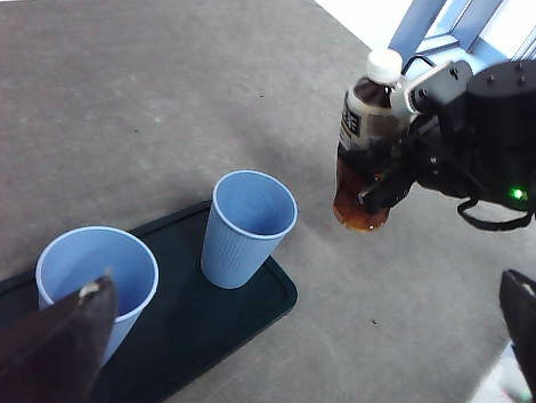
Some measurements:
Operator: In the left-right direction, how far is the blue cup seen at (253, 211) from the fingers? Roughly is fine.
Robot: left: 0.06 m
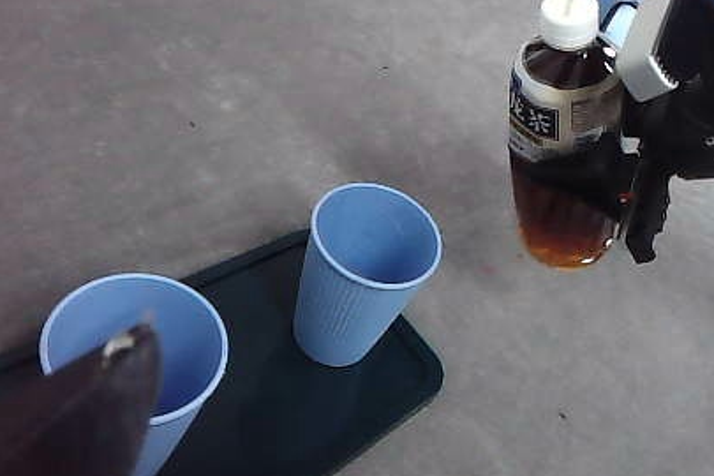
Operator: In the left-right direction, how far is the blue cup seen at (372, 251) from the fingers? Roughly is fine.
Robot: left: 0.06 m
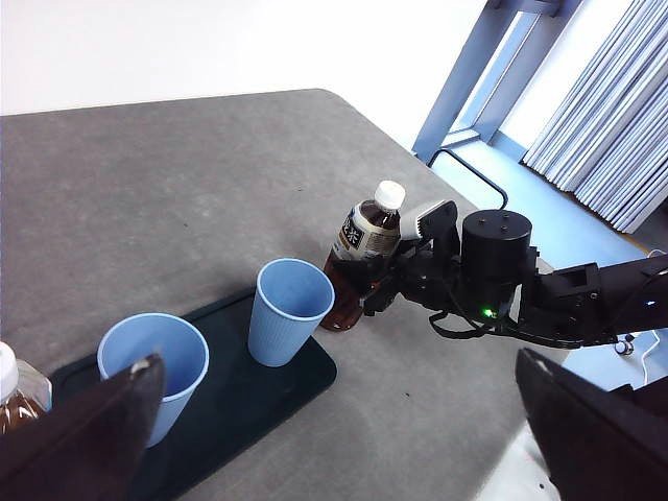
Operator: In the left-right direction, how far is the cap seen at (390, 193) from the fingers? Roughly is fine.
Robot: right: 0.05 m
